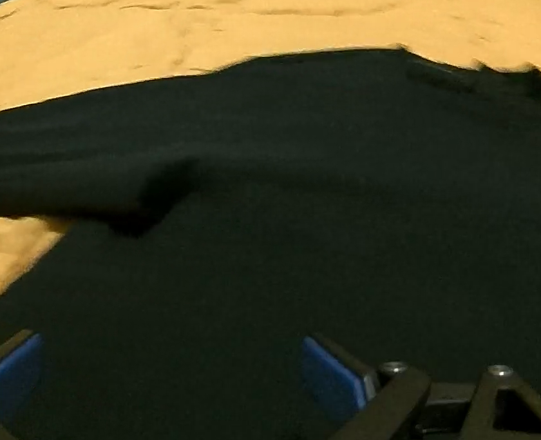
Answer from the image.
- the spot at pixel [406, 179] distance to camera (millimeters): 309
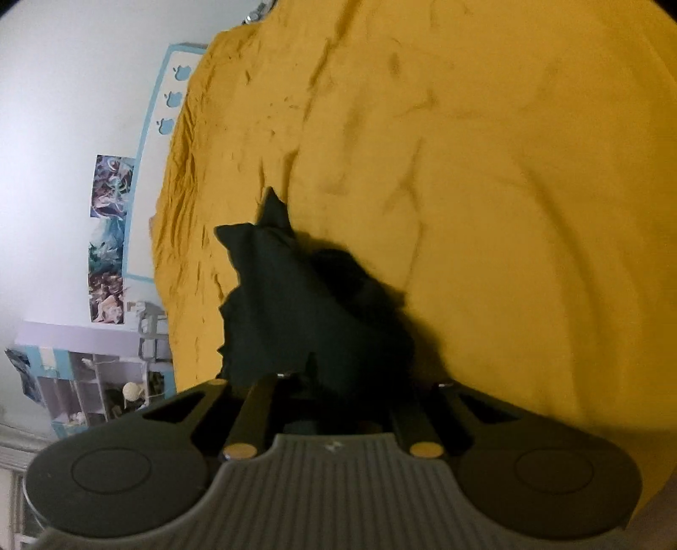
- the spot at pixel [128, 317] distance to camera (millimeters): 2074
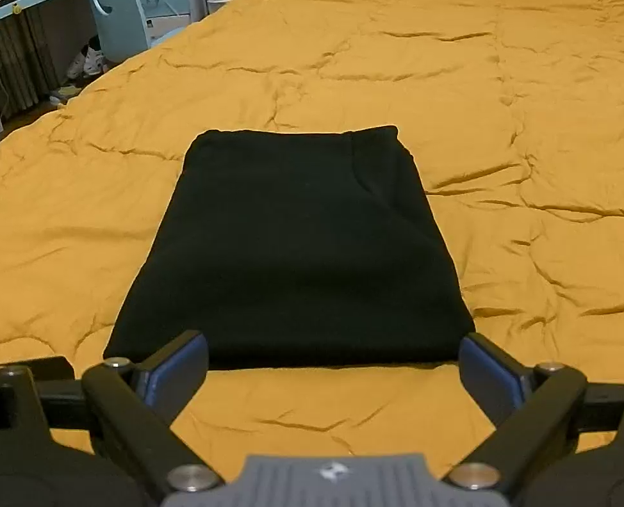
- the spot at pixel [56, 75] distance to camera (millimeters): 2450
